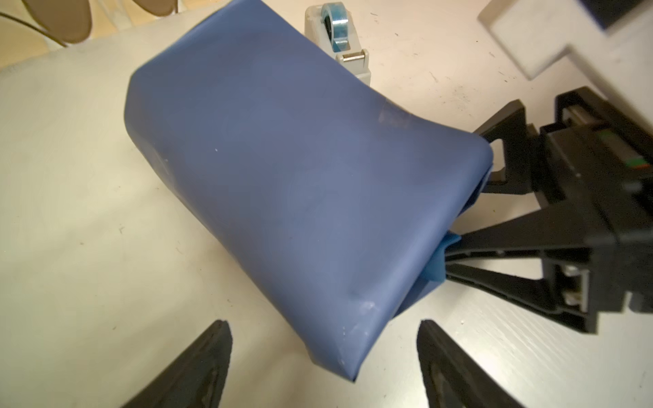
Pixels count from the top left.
The picture puts the grey tape dispenser at pixel (x=339, y=38) at a depth of 26.3cm.
Along the camera's viewing axis, the surface at (x=572, y=210) is 9.4cm out.
Measured from the camera, the closer of the surface at (x=431, y=337) and the surface at (x=381, y=390) is the surface at (x=431, y=337).
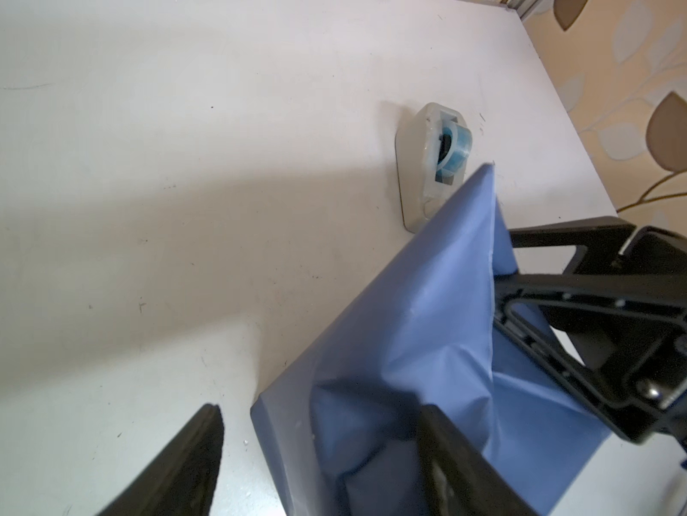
The picture puts the surface at (x=437, y=483) at a depth of 8.1cm.
Along the camera's viewing axis, the surface at (x=345, y=31) is 34.2cm out.
Measured from the camera, the closer of the surface at (x=523, y=158) and the surface at (x=229, y=65) is the surface at (x=229, y=65).
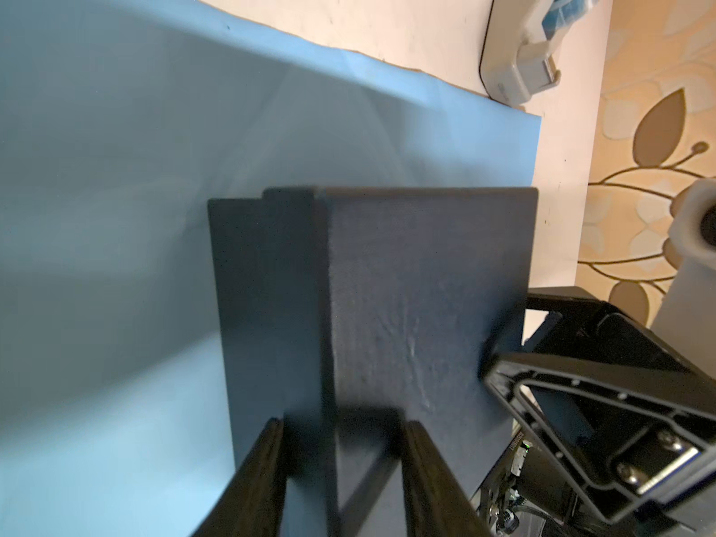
The picture puts the box at pixel (x=420, y=287) at a depth of 9.3cm.
Along the camera's viewing axis, the surface at (x=13, y=180) is 7.7cm out.
Measured from the camera, the closer of the surface at (x=325, y=365) and the surface at (x=202, y=302) is the surface at (x=325, y=365).
